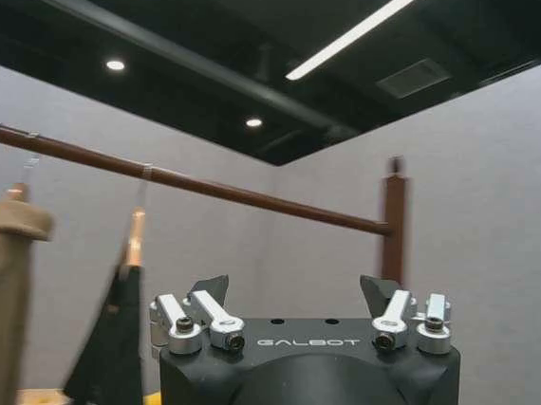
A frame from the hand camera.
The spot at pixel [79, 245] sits 145.5 centimetres from the camera.
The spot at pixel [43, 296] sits 141.6 centimetres from the camera.
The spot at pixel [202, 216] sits 175.9 centimetres from the camera.
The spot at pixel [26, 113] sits 139.8 centimetres from the camera.
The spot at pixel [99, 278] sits 149.4 centimetres from the camera.
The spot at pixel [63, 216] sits 144.4 centimetres from the camera.
